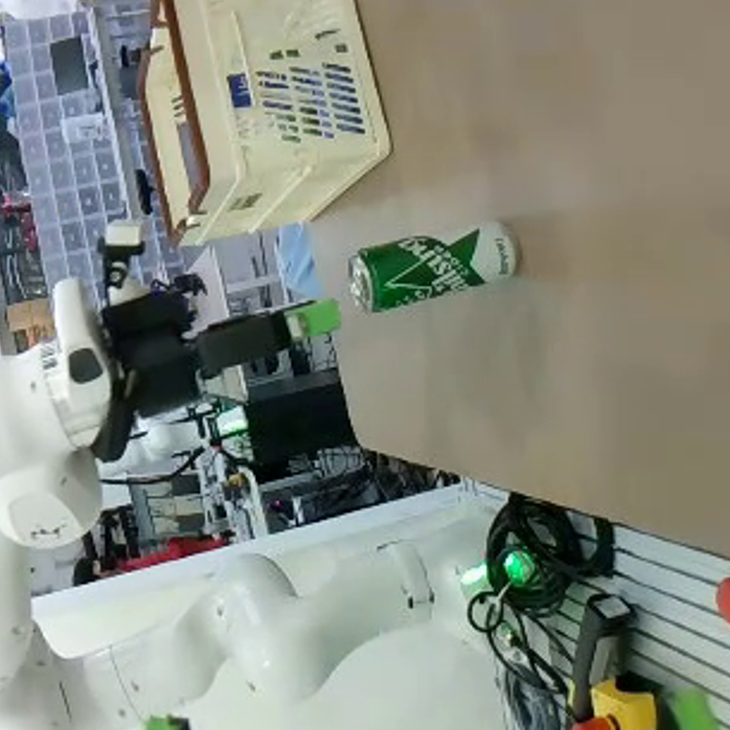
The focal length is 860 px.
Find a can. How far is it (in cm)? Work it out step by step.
Location: (394, 275)
Endpoints: (426, 237), (441, 295)
Size in the image = sqrt((441 - 426)**2 + (295 - 237)**2) = 60 px
True size ~ 4.7 cm
Distance from the camera = focal length * true size / size in the image = 860 * 4.7 / 60 = 67.4 cm
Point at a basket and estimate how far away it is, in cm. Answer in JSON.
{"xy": [256, 87], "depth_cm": 80.1}
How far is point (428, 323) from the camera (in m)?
0.887
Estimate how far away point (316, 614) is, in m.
1.038
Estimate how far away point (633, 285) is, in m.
0.526
